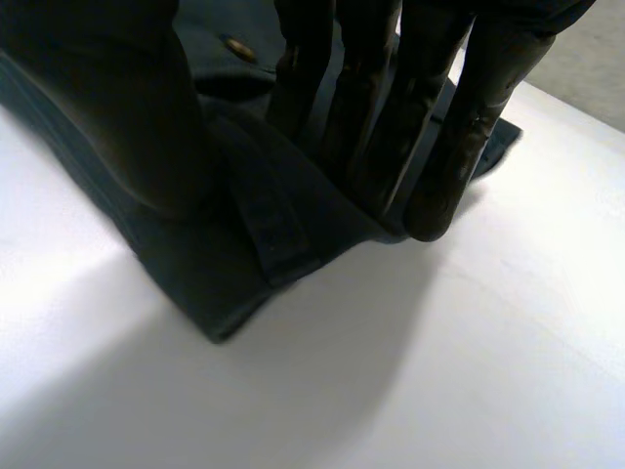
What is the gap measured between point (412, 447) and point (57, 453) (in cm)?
8.7

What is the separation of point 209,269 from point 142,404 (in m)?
0.037

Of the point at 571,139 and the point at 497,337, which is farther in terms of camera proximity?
the point at 571,139

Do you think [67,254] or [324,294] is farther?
[324,294]

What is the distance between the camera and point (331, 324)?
12.5 cm

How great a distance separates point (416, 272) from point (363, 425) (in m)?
0.071

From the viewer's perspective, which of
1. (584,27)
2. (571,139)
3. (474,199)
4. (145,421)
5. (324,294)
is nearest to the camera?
(145,421)

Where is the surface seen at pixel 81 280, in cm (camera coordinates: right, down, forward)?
(-6.5, 1.4, 10.8)

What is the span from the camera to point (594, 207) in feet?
0.912

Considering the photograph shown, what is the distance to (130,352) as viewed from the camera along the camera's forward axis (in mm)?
100

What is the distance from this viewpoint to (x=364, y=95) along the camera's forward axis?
0.132 metres

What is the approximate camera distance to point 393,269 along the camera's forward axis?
0.154 metres

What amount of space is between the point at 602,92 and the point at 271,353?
0.645 metres

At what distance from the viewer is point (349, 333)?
4.92 inches

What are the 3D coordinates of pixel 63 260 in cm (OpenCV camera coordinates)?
(-7.1, 0.8, 11.1)

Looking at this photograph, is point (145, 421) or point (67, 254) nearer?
point (145, 421)

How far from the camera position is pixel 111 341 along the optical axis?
0.101 metres

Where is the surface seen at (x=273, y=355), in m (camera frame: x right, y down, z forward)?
(-0.010, 0.036, 0.111)

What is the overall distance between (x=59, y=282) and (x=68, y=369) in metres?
0.025

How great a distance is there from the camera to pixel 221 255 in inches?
4.18

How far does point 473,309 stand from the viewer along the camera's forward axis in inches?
6.07

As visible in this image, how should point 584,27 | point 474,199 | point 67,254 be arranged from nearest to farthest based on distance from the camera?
point 67,254
point 474,199
point 584,27

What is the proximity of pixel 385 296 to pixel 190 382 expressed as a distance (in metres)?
0.074
